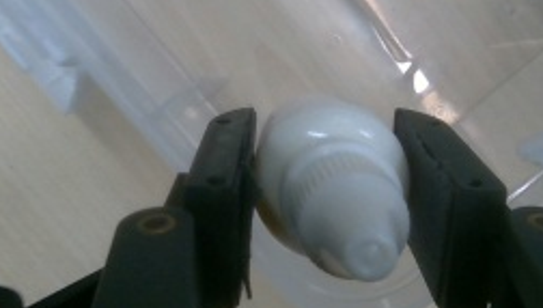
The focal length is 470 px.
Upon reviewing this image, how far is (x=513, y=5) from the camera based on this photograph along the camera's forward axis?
0.234m

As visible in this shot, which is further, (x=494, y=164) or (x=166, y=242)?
(x=494, y=164)

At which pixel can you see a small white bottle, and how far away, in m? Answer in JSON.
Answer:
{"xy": [330, 184], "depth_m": 0.076}

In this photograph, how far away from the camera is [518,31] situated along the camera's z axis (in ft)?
0.777

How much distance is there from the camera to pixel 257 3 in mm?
233

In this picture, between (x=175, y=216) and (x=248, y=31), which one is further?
(x=248, y=31)

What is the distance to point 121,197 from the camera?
9.89 inches

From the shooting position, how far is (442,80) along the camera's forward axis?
241 mm

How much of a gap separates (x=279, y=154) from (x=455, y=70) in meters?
0.185

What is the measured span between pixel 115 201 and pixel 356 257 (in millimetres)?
206

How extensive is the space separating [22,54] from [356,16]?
6.09 inches

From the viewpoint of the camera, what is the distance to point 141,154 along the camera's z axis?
247 mm

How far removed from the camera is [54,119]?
244 millimetres

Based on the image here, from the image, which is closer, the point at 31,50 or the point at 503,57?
the point at 31,50

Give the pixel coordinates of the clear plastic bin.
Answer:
(427, 18)

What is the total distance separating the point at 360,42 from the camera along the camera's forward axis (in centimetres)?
23.7

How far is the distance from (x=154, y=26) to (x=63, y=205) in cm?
10.6

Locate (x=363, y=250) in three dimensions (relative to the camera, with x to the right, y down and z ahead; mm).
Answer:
(13, 14, 69)

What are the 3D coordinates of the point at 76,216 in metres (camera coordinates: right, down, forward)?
(-0.103, 0.033, 0.253)
